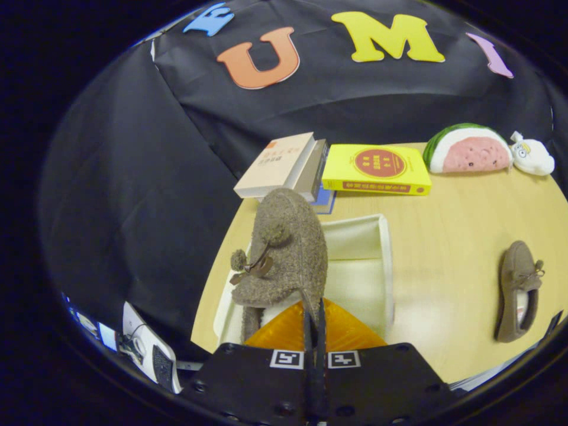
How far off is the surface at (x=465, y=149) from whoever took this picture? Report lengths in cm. Approx. 27.4 cm
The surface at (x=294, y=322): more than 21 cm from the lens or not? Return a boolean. False
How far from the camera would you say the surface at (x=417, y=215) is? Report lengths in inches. Approx. 13.2 in
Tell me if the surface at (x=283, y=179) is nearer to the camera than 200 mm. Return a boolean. False
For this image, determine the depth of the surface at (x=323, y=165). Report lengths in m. Approx. 0.511 m
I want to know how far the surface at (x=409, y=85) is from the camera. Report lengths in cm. Approx. 40.1 cm
